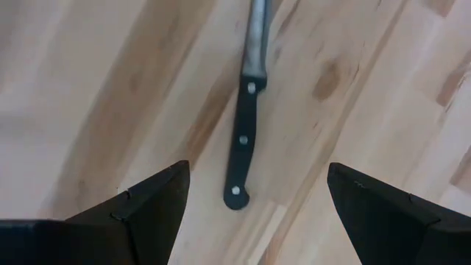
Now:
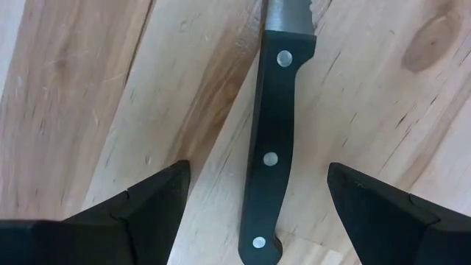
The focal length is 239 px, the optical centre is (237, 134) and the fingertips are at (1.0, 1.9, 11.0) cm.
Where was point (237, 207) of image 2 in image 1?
[222, 175]
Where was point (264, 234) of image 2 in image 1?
[239, 184]
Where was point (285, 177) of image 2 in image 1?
[250, 151]
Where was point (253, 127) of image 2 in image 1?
[234, 124]
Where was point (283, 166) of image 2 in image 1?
[250, 144]
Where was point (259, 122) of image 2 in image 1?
[237, 121]
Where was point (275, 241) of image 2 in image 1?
[246, 193]
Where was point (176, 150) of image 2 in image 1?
[186, 142]
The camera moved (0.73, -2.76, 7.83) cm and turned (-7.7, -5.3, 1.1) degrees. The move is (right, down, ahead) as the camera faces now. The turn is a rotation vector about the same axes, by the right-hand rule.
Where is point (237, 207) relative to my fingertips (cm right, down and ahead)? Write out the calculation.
Match in image 1: (222, 175)
Lens distortion: small
Without the rotation = (222, 175) rotated by (7.7, 5.3, -1.1) degrees = (245, 142)
Shift in y = 142 - 207 = -65 px
Pixels from centre = 142 - 134 = 8 px
Depth = (focal length * move down - pixels from centre * move ahead) / shift = (239 * (-2.76) - 8 * 7.83) / (-65) = (-659.64 - 62.64) / (-65) = -722.28 / (-65) = 11.1 cm
Right of the camera = (x - centre x) * depth / focal length = (237 - 237) * 11.1 / 239 = 0.0 cm
Down from the camera = (y - centre y) * depth / focal length = (207 - 134) * 11.1 / 239 = 3.4 cm
From the fingertips = (right, down, depth) - fingertips = (0.0, 3.4, 11.1) - (1.0, 1.9, 11.0) = (-1.0, 1.5, 0.1) cm
Is that point where the fingertips would close? maybe
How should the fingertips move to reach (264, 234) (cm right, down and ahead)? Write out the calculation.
Match in image 1: (239, 184)
Lens distortion: small
Without the rotation = (239, 184) rotated by (7.7, 5.3, -1.1) degrees = (262, 151)
Shift in y = 151 - 234 = -83 px
Pixels from centre = 151 - 134 = 17 px
Depth = (focal length * move down - pixels from centre * move ahead) / shift = (239 * (-2.76) - 17 * 7.83) / (-83) = (-659.64 - 133.11) / (-83) = -792.75 / (-83) = 9.6 cm
Right of the camera = (x - centre x) * depth / focal length = (264 - 237) * 9.6 / 239 = 1.1 cm
Down from the camera = (y - centre y) * depth / focal length = (234 - 134) * 9.6 / 239 = 4.0 cm
From the fingertips = (right, down, depth) - fingertips = (1.1, 4.0, 9.6) - (1.0, 1.9, 11.0) = (0.1, 2.1, -1.4) cm
Is that point where the fingertips would close? maybe
